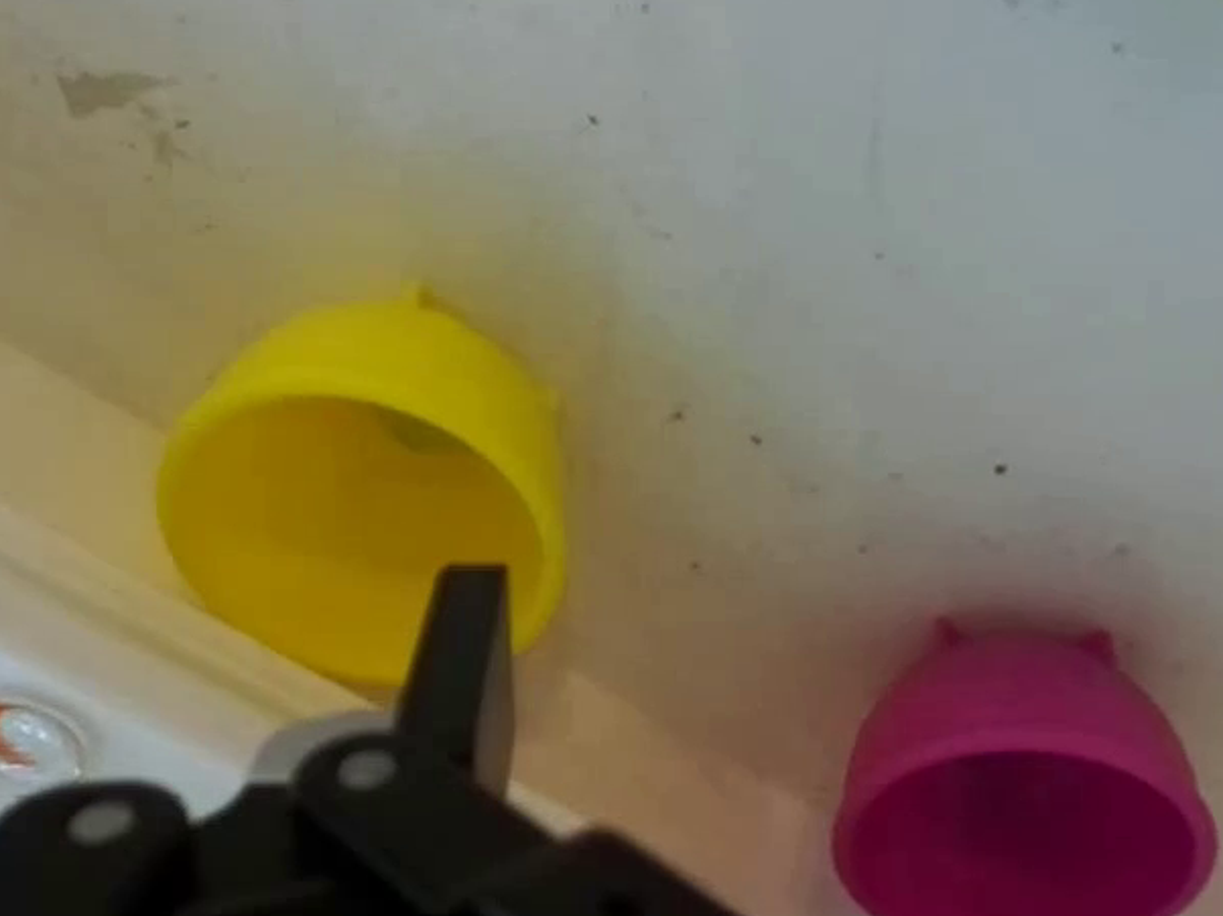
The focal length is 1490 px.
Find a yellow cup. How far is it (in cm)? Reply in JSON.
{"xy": [360, 468], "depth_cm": 23.1}
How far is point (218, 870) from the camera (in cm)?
11.1
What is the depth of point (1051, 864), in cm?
25.1
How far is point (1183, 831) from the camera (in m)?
0.230
